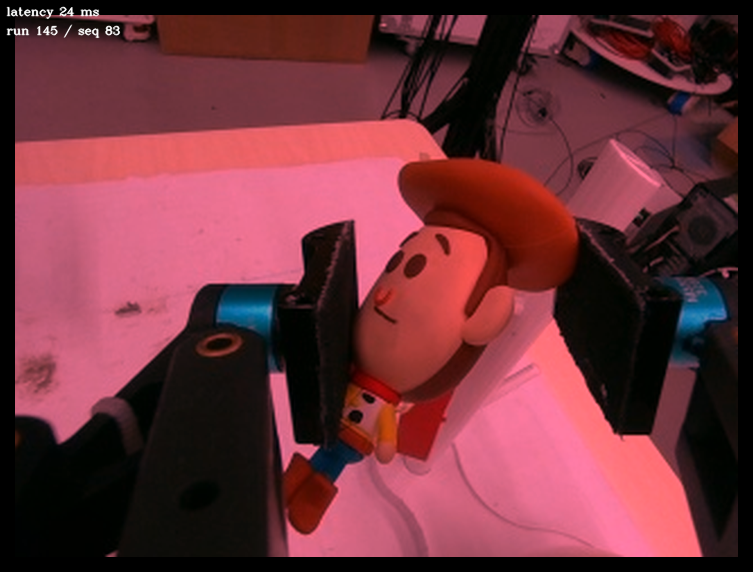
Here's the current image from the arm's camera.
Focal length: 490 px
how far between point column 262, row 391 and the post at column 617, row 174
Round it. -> They're about 5 inches apart.
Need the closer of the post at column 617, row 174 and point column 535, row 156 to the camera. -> It looks like the post at column 617, row 174 is nearer.
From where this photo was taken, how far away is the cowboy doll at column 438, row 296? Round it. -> The depth is 4 inches.
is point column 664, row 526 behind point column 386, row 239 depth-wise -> no
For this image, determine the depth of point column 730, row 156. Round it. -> Approximately 81 inches.
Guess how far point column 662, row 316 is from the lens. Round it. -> That's 3 inches.
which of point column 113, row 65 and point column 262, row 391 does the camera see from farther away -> Point column 113, row 65, I'd say.
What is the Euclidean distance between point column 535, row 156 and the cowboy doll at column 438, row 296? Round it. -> About 77 inches.
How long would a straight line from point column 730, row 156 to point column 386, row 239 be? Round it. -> About 91 inches.
